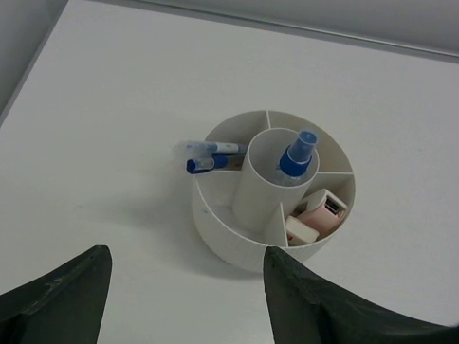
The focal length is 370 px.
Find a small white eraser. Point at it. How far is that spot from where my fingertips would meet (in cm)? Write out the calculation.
Where the fingertips would meet: at (185, 253), depth ≈ 14.9 cm
Small white eraser: at (302, 235), depth ≈ 31.8 cm
Forward = object depth - fingertip depth = 31.8 - 14.9 = 16.9 cm
Right of the fingertips ≈ 9.3 cm
Down from the fingertips ≈ 0.3 cm
Distance = sqrt(forward^2 + right^2 + down^2) = sqrt(16.9^2 + 9.3^2 + 0.3^2) = 19.3 cm
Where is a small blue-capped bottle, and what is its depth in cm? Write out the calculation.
Location: (297, 157)
Edge pixels: (284, 153), (310, 162)
Span in the image = sqrt((310 - 284)^2 + (162 - 153)^2) = 28 px
Real span ≈ 2.2 cm
Distance from the camera = focal length * real span / span in the image = 370 * 2.2 / 28 = 29.1 cm
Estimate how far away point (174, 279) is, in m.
0.376
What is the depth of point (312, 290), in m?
0.095
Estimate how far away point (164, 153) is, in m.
0.447
